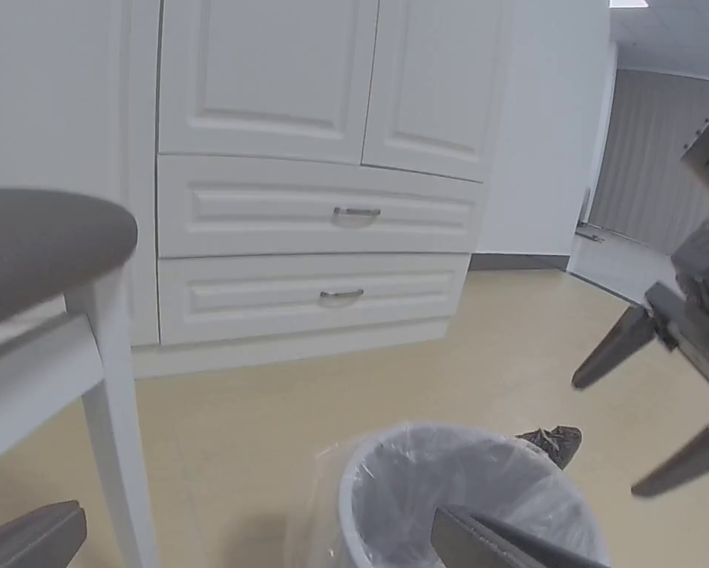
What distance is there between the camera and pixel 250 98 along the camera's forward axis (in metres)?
0.62

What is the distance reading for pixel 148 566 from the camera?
24.5 cm

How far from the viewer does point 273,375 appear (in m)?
0.82

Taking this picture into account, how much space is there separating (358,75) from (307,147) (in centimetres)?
17.9

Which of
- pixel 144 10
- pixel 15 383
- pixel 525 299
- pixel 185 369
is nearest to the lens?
pixel 15 383

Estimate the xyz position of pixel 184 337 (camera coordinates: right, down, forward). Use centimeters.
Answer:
(-33.5, 10.4, 70.9)

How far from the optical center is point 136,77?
503 millimetres

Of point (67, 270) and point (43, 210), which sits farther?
point (43, 210)

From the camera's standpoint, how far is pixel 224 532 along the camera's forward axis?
1.414ft

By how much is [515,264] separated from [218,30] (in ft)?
6.39

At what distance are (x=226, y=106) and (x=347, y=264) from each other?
409mm

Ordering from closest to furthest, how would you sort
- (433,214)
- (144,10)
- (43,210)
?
(43,210), (144,10), (433,214)

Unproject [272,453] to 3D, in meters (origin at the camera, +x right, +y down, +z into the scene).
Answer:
(-0.128, 0.285, 0.597)

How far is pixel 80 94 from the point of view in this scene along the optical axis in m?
0.46

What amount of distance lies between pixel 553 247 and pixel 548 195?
0.36m

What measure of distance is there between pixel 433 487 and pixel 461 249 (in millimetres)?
754

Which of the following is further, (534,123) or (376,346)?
(534,123)

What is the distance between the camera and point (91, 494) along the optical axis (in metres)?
0.41

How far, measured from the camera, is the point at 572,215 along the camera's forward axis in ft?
7.56

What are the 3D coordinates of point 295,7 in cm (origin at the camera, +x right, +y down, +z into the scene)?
(-7.9, -48.9, 60.2)

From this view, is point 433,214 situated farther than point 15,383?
Yes

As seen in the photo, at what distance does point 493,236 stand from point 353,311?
1.27 m

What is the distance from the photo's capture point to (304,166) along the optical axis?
71.4cm
